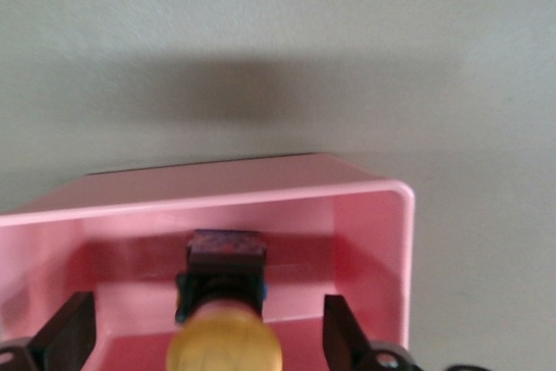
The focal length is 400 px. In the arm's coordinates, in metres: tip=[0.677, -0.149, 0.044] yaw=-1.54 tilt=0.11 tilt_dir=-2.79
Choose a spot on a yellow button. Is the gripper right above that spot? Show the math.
Yellow button: at (225, 358)
Spot straight below the gripper: (212, 305)
Error right in the picture: about 0.004 m
Error up in the picture: about 0.004 m
Picture right, in the arm's axes = (cos(yaw), sin(yaw)) = (cos(-1.54), sin(-1.54)) = (0.031, -1.000)
Picture up, in the arm's axes = (-sin(yaw), cos(yaw)) = (1.000, 0.031)
Move = error right * picture right + error up * picture up = 0.004 * (0.031, -1.000) + 0.004 * (1.000, 0.031) = (0.004, -0.004) m
Goal = tip + move = (0.677, -0.149) + (0.004, -0.004) = (0.681, -0.153) m
Length of the move = sqrt(0.004^2 + (-0.004)^2) = 0.006 m
Lined up (within 0.02 m)? 0.006 < 0.02, so yes
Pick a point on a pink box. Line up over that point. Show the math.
Pink box: at (369, 252)
Spot straight below the gripper: (212, 305)
Error right in the picture: about 0.068 m
Error up in the picture: about 0.018 m
Picture right, in the arm's axes = (cos(yaw), sin(yaw)) = (cos(-1.54), sin(-1.54)) = (0.031, -1.000)
Picture up, in the arm's axes = (-sin(yaw), cos(yaw)) = (1.000, 0.031)
Move = error right * picture right + error up * picture up = 0.068 * (0.031, -1.000) + 0.018 * (1.000, 0.031) = (0.020, -0.067) m
Goal = tip + move = (0.677, -0.149) + (0.020, -0.067) = (0.697, -0.216) m
Length of the move = sqrt(0.020^2 + (-0.067)^2) = 0.070 m
Lined up before the move (within 0.02 m)? 0.070 >= 0.02, so no
